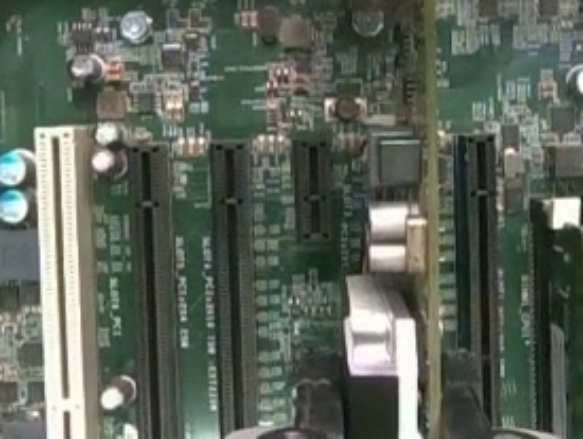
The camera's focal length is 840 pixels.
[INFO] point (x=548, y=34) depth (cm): 20.9
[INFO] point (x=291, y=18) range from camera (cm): 20.9
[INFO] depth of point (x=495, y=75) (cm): 21.0
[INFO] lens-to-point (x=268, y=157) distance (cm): 21.4
